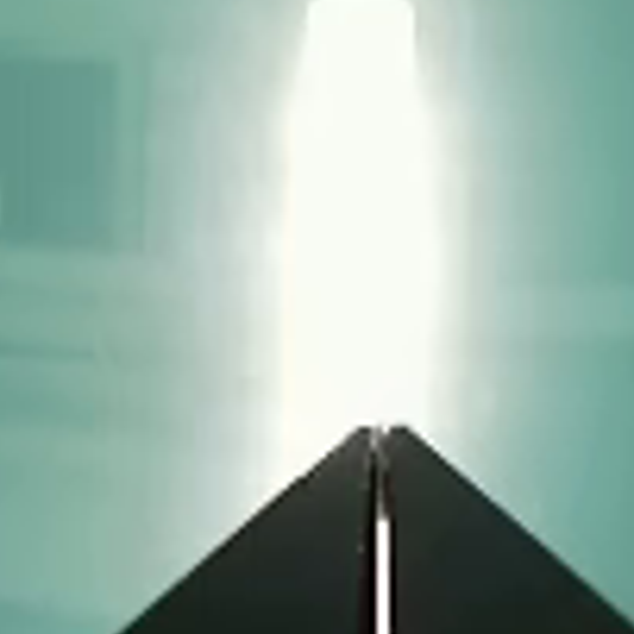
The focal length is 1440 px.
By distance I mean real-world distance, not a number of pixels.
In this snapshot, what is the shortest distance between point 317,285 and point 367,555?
198 mm

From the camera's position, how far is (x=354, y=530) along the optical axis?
0.445 ft

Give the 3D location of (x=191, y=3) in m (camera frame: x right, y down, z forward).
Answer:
(-0.029, -0.073, 0.329)

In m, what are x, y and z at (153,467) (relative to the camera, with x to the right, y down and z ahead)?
(-0.039, 0.036, 0.345)

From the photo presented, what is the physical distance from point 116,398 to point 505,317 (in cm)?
9.7

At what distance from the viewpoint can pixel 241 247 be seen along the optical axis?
332mm

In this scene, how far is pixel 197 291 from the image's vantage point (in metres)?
0.336

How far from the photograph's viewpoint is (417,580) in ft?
0.447

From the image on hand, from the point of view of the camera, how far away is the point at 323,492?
0.480 feet

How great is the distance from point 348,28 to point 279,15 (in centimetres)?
1.7

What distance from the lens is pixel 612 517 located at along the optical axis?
311 mm

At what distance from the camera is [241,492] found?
33.8cm

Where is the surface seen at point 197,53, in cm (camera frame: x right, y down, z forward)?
(-2.8, -6.1, 33.0)

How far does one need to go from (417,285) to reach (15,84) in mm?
111

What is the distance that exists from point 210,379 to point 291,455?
0.026 metres

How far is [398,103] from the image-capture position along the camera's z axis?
31.6 centimetres

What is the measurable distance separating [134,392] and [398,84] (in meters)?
0.097

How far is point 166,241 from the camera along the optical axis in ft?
1.108
